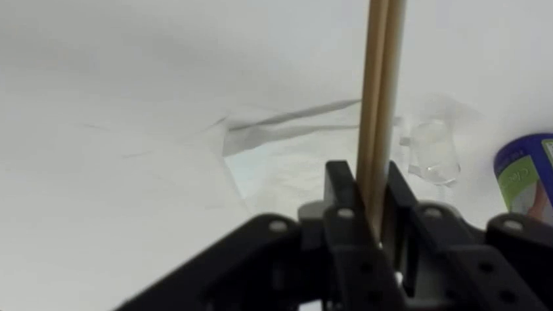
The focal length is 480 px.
In the real scene, pixel x=197, y=3 and pixel x=251, y=127 are separated by 89 millimetres, point to point.
Pixel x=197, y=3 appears at a camera distance of 233 millimetres.
From the look of it, pixel x=245, y=256 is 108 millimetres from the camera.
The distance from the camera to pixel x=72, y=263 is 443 millimetres.
Straight-line distance, pixel x=246, y=103 to pixel x=245, y=256: 183 millimetres.
